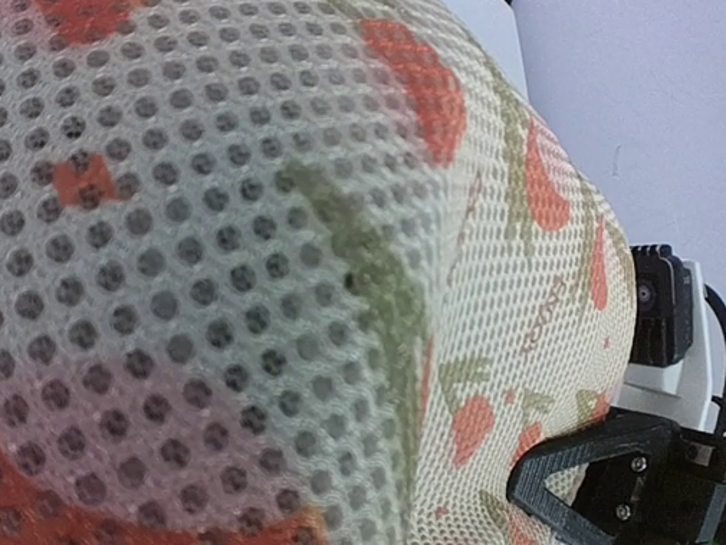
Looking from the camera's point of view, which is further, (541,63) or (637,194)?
(541,63)

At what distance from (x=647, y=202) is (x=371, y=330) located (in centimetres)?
65.9

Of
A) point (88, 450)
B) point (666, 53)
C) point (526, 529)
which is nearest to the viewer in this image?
point (88, 450)

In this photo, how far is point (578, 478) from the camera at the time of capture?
0.18 meters

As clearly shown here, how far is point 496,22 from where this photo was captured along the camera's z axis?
23.29 inches

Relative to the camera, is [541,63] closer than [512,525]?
No

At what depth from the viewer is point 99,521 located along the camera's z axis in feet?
0.15

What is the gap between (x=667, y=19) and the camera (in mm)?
564

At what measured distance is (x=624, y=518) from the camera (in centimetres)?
16.6

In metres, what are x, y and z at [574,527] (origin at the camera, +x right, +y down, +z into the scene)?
(0.082, 0.095, 0.157)

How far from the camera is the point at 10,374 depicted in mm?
44

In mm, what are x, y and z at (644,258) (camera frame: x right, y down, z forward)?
(128, -7, 199)

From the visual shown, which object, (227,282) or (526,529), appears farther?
(526,529)

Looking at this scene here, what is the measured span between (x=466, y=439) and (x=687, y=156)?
2.070 feet

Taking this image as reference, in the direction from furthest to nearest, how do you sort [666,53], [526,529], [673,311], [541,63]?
[541,63] > [666,53] > [673,311] > [526,529]

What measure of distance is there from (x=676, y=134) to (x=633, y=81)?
100mm

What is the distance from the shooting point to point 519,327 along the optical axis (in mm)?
124

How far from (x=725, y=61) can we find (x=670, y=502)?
643 mm

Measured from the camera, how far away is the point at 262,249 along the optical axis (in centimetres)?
6.1

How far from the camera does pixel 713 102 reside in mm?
530

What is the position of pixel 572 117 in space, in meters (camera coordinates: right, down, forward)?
(0.310, -0.227, 0.656)

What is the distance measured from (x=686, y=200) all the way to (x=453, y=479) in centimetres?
61.5

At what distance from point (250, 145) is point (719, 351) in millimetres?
657
